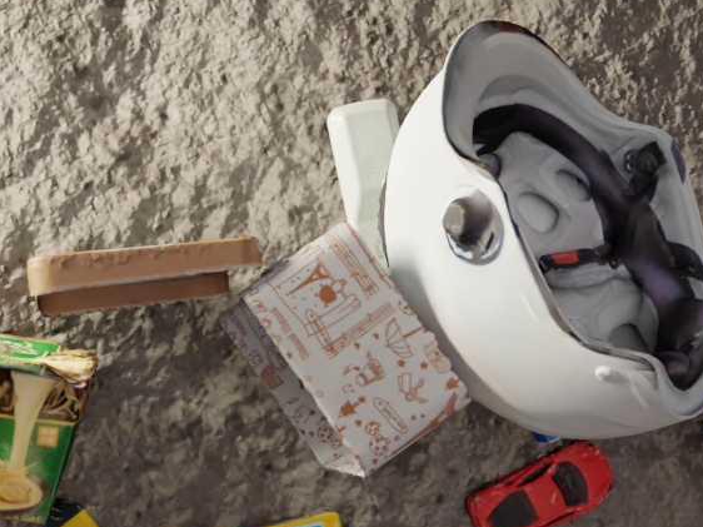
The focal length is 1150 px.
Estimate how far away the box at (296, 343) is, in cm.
71.1
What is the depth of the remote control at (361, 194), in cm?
80.3
